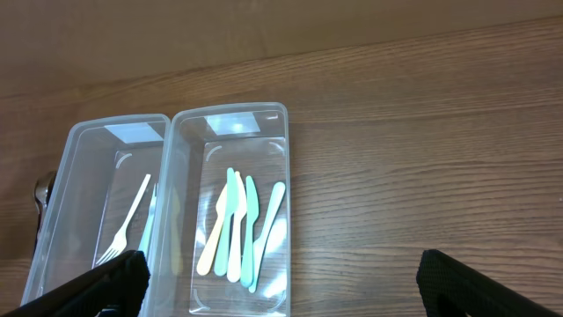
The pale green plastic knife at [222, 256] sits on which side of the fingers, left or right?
Left, I think.
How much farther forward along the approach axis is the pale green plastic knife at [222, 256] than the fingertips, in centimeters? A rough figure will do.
Roughly 27 cm ahead of the tips.
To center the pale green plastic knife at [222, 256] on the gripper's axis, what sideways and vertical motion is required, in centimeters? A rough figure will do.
It's 9 cm left and 26 cm down in the gripper's frame.
